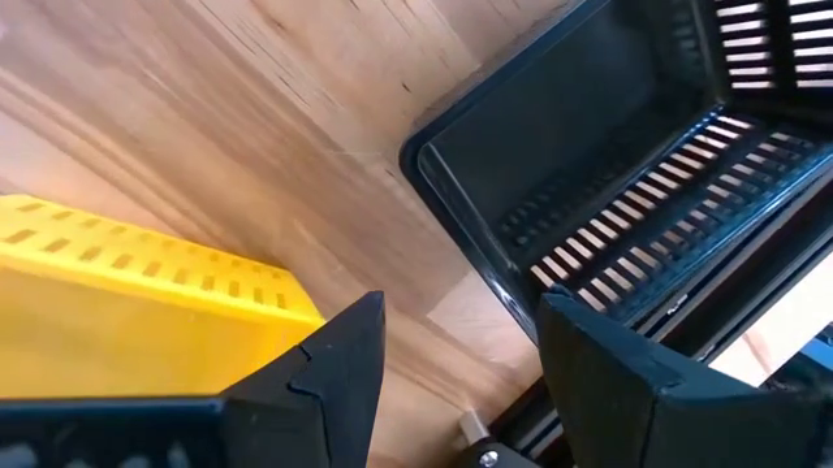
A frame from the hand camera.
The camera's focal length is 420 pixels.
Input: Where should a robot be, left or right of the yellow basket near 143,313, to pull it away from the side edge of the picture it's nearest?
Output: right
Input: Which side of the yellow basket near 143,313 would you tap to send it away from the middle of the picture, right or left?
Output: right
